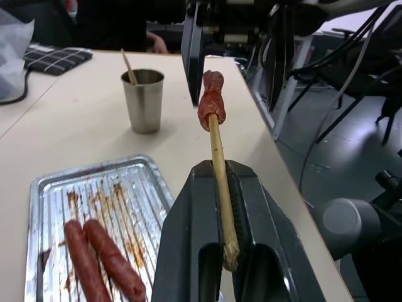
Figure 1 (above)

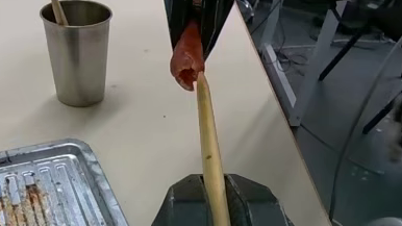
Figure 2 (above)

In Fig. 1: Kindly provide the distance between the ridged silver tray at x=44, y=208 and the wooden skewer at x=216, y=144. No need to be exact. approximately 0.24 meters
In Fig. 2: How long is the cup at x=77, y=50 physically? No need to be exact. approximately 0.10 meters
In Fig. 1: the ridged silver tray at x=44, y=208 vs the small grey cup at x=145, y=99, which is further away the small grey cup
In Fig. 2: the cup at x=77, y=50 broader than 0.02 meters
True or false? true
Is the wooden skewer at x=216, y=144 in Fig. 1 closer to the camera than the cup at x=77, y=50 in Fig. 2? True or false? true
